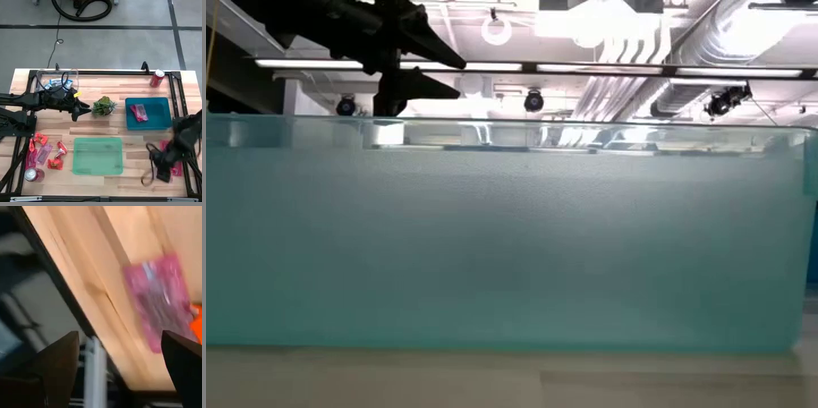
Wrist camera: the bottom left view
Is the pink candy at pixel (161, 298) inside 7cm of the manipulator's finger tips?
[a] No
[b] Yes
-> [a]
